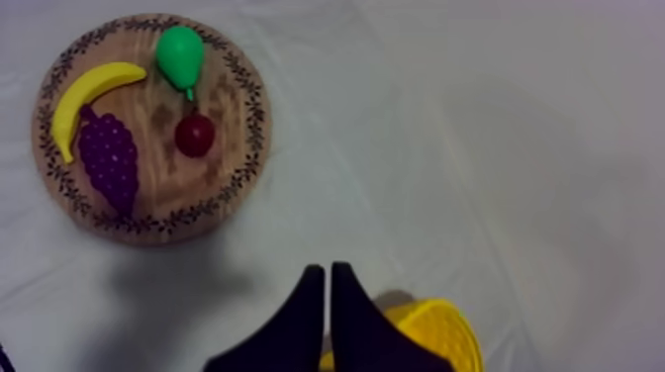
Question: How far back from the lens is pixel column 258, row 21? In cm, please.
Answer: 50.2 cm

Question: How far back from the lens is pixel column 44, row 115? In cm, please.
Answer: 33.1 cm

Question: How far back from the lens is pixel column 567, row 39? In cm, please.
Answer: 46.5 cm

Question: How far back from the lens is pixel column 170, row 328? In cm, please.
Answer: 37.1 cm

Question: How far back from the lens is pixel column 301, row 63? In cm, please.
Answer: 51.3 cm

Question: How far back from the lens is pixel column 446, row 37? In cm, please.
Answer: 58.0 cm

Question: what is distance of pixel column 649, row 64 to the camera
In cm, please.
Answer: 40.1 cm

